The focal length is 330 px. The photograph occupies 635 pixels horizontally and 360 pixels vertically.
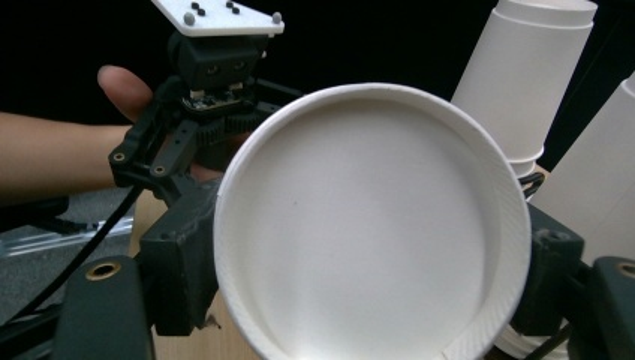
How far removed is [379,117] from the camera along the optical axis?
0.250 feet

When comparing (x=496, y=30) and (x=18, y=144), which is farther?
(x=18, y=144)

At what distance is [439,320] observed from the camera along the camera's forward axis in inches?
3.08

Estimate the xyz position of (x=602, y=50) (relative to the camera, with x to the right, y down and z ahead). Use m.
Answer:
(0.949, -0.429, 1.074)

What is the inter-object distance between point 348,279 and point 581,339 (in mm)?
48

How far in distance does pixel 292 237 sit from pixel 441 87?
1.415 metres

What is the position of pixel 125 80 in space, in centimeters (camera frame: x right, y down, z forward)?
(-12.5, -6.5, 21.1)

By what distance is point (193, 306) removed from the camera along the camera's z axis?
0.230 feet

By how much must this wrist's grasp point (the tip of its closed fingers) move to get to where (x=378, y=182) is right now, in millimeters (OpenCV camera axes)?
(6, -6, -35)

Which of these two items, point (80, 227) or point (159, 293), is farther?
point (80, 227)

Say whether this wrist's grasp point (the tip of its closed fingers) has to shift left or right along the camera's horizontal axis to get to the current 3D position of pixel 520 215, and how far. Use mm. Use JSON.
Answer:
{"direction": "right", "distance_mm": 36}

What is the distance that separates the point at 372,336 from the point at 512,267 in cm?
3.6

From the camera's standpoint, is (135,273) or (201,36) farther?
(201,36)

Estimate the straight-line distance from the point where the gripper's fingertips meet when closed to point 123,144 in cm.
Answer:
13.5

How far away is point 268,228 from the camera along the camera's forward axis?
7.6 cm

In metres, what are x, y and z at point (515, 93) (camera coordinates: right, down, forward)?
(0.144, -0.062, 0.234)

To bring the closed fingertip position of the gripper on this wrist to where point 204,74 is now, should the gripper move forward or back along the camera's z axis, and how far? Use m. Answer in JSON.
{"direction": "forward", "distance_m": 0.080}

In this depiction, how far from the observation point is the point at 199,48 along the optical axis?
183 millimetres

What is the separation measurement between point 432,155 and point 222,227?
0.169 ft

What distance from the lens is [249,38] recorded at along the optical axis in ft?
0.662

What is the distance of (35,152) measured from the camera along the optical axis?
11.85 inches

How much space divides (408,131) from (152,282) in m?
0.064

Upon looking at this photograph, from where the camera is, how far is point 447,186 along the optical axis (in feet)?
0.259

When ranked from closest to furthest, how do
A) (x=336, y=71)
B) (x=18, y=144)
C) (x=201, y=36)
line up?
1. (x=201, y=36)
2. (x=18, y=144)
3. (x=336, y=71)

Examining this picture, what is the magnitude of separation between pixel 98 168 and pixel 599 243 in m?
0.400

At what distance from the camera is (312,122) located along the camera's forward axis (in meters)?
0.074

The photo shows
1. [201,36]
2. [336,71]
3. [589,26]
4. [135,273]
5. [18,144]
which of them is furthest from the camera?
[336,71]
